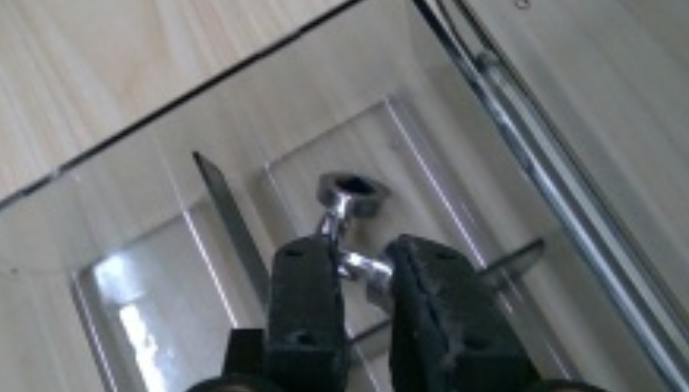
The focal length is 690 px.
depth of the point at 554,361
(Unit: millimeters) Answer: 162 millimeters
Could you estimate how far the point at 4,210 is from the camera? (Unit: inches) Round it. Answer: 6 inches
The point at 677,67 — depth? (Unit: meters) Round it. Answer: 0.18 meters
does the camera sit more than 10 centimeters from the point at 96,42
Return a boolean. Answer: true
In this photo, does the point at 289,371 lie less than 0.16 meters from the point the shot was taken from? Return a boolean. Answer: true
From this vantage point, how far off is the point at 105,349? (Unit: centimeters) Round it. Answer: 18 centimeters
